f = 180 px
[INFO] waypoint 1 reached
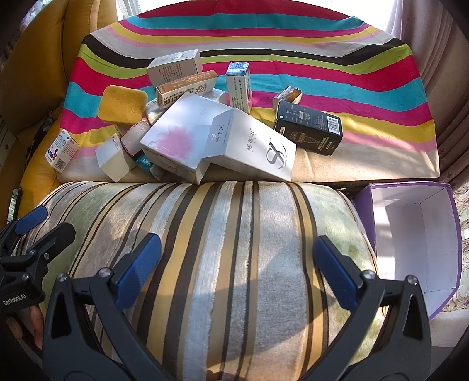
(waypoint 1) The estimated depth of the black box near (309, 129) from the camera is 7.3 inches.
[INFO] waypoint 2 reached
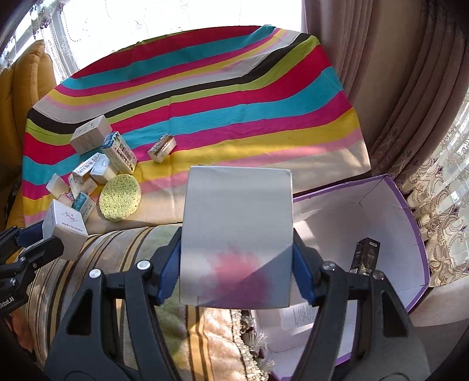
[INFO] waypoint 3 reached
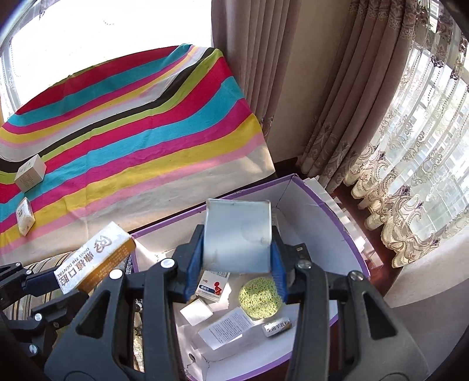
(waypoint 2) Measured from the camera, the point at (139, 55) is 17.8 inches away.
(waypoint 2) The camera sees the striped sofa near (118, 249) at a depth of 5.9 inches.
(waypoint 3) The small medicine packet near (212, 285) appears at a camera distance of 9.9 inches.
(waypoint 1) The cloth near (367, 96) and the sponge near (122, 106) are 17.6 inches apart.
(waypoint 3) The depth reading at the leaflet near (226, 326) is 8.5 inches.
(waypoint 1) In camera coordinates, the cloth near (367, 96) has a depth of 11.1 inches.
